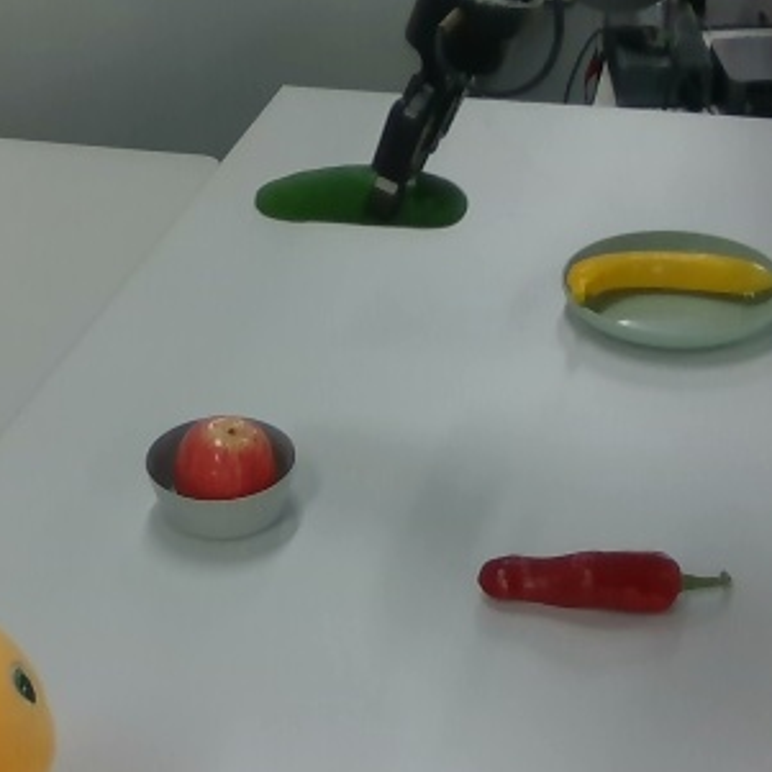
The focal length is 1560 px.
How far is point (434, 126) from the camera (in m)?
1.105
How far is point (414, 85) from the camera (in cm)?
107.9
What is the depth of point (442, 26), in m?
1.054
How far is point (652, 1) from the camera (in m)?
0.911
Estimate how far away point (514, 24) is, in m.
1.054
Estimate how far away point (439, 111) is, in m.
1.101
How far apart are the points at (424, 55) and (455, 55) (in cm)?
2.2
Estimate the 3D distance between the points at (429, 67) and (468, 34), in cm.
3.5
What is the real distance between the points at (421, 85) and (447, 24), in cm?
4.7
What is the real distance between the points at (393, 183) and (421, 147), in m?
0.033
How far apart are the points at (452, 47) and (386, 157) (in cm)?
8.9
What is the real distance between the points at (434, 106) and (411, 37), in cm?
4.9
